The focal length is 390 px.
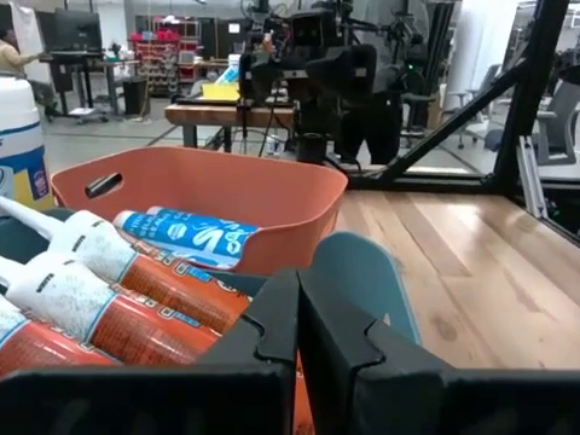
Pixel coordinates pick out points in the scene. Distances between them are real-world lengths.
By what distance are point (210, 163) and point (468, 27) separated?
4.54 metres

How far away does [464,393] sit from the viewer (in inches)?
1.38

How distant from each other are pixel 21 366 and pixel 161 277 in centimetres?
10.2

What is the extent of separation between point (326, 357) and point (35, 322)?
0.19 m

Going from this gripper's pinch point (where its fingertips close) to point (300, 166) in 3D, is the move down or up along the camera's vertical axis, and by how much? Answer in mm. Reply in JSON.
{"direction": "up", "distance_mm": 83}

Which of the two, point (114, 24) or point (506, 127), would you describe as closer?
point (506, 127)

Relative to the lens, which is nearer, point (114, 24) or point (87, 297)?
point (87, 297)

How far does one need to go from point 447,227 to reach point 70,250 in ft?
1.79

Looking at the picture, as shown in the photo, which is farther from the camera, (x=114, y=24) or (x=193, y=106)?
(x=114, y=24)

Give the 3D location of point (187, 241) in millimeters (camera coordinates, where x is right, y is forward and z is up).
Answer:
(-111, 420, -26)

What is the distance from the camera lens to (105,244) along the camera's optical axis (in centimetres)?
27.3

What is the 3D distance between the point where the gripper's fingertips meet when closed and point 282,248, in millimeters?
207

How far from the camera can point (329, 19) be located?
0.53 m

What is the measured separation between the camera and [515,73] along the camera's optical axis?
2.270 feet

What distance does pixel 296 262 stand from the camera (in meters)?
0.33

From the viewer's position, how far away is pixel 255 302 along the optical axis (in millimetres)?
81

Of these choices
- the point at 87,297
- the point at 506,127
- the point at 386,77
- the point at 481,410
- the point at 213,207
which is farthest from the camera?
the point at 386,77

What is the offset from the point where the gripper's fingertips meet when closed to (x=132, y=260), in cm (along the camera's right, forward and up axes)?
(-11.6, 16.1, -1.0)

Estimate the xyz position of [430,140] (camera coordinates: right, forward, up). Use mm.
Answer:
(265, 757, 145)

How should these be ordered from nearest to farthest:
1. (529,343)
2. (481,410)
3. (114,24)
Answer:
(481,410), (529,343), (114,24)

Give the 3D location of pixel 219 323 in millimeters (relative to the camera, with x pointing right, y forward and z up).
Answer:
(-44, 237, -65)

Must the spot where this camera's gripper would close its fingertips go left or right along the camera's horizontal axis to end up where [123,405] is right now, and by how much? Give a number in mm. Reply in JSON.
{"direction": "left", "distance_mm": 18}

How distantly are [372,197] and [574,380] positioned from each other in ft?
2.41

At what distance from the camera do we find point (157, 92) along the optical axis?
5544 millimetres

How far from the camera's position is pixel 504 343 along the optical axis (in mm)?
376

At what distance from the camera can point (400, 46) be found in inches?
67.91

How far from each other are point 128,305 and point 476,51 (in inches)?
186.79
